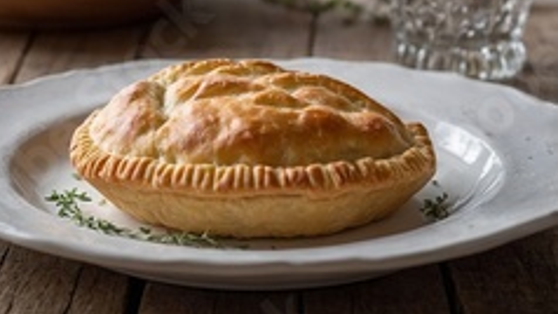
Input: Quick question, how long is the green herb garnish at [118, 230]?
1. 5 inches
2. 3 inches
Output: 2
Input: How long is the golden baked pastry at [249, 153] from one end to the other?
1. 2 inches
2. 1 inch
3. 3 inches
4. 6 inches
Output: 4
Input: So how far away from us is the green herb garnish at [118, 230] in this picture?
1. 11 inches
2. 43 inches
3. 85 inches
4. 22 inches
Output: 2
